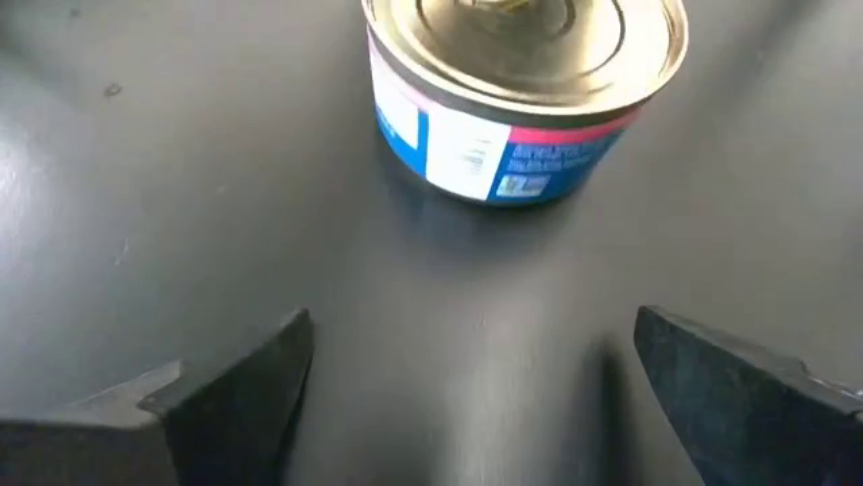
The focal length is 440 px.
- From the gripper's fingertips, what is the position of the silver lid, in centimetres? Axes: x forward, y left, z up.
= (-0.8, -1.7, 6.4)
